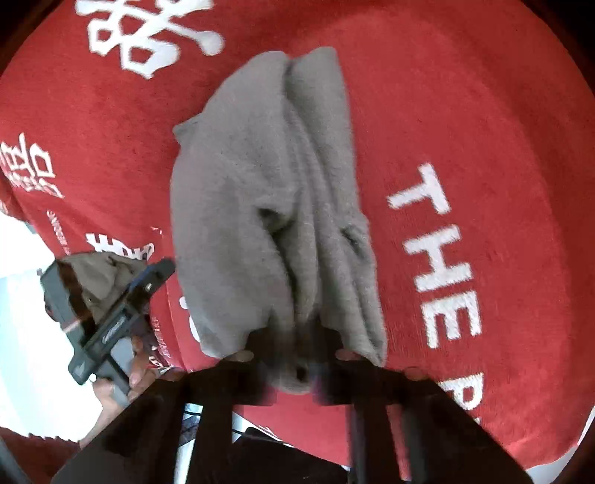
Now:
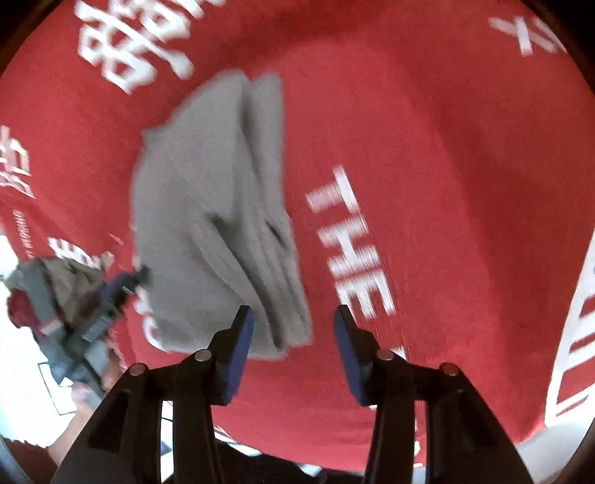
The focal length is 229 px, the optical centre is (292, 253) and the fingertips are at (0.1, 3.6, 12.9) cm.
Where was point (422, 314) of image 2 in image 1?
[506, 336]
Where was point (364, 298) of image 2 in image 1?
[451, 319]
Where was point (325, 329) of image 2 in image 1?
[402, 349]
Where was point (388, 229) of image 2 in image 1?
[480, 241]
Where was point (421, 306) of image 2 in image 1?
[506, 329]
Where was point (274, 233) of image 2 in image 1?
[346, 237]
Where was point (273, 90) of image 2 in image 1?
[326, 64]
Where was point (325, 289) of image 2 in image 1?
[407, 306]
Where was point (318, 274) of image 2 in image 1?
[399, 289]
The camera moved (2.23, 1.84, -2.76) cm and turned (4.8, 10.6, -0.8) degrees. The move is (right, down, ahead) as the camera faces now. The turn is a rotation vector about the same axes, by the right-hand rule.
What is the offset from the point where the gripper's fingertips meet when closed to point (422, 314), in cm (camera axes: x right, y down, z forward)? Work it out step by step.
Match in image 1: (506, 336)
Lens distortion: too large to triangulate
Depth ≈ 12.4 cm
Right of the camera ≈ 8.2 cm
Down from the camera ≈ 3.8 cm
Offset = (right, down, depth) − fingertips = (8.2, 3.8, 12.4) − (0.1, 3.6, 12.9) = (8.1, 0.2, -0.5) cm
Between the fingers? no
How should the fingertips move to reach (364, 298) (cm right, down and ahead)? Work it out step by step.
Match in image 1: (451, 319)
Lens distortion: too large to triangulate
Depth ≈ 14.2 cm
Right of the camera ≈ 4.7 cm
Down from the camera ≈ 2.9 cm
Offset = (right, down, depth) − fingertips = (4.7, 2.9, 14.2) − (0.1, 3.6, 12.9) = (4.6, -0.7, 1.3) cm
Between the fingers? maybe
